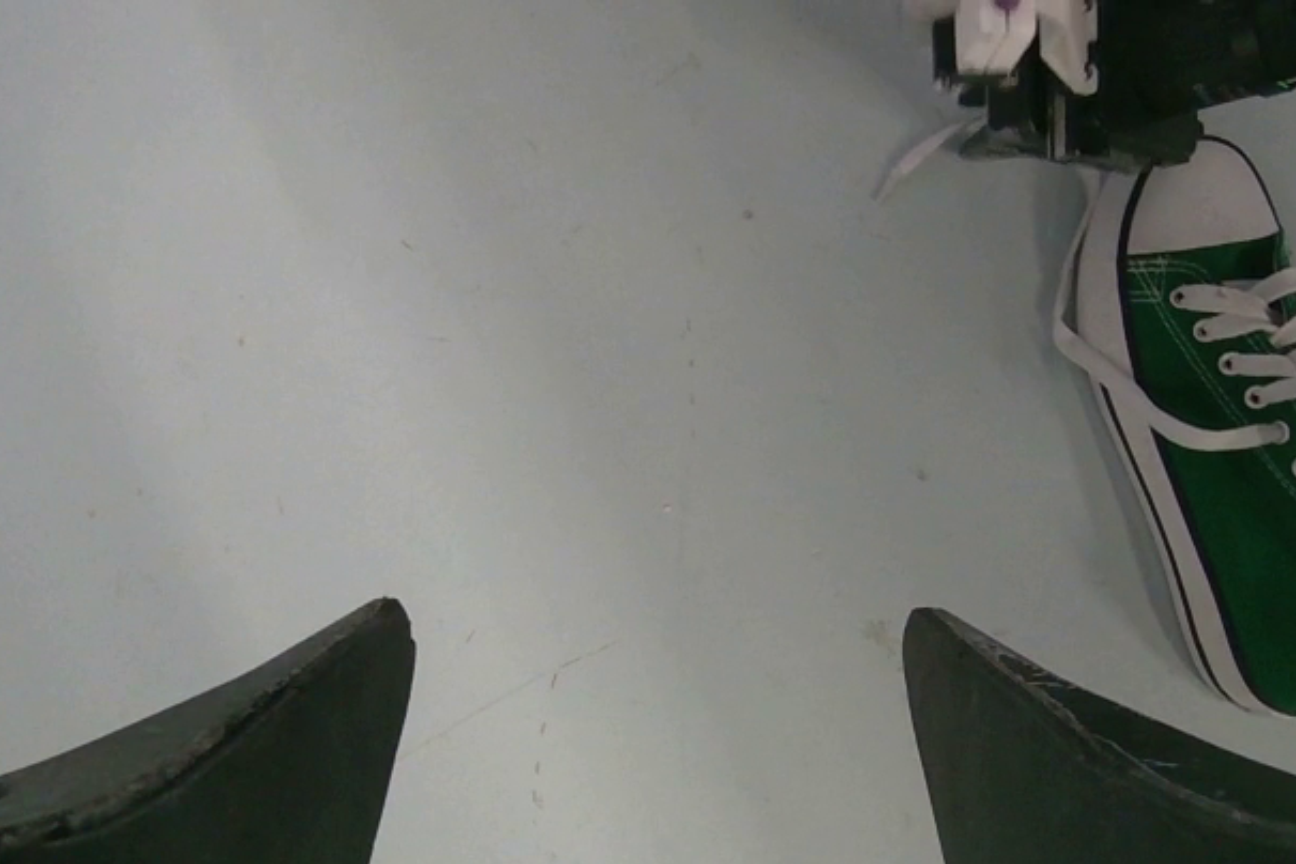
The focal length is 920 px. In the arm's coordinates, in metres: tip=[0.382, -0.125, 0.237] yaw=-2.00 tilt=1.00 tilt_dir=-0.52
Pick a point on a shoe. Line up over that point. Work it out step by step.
Shoe: pixel (1200, 353)
Spot straight below the gripper: (577, 623)
Offset right in the image ≈ 0.259 m
Offset up in the image ≈ 0.111 m
Image right, in the arm's axes = (cos(yaw), sin(yaw)) = (cos(-2.00), sin(-2.00)) = (-0.416, -0.909)
Image up, in the arm's axes = (-sin(yaw), cos(yaw)) = (0.909, -0.416)
Move = offset right × image right + offset up × image up = 0.259 × (-0.416, -0.909) + 0.111 × (0.909, -0.416) = (-0.007, -0.282) m
Target = tip + move = (0.382, -0.125) + (-0.007, -0.282) = (0.375, -0.407) m
Length of the move = √((-0.007)² + (-0.282)²) = 0.282 m
Lined up to begin with (within 0.02 m)? 0.282 ≥ 0.02, so no
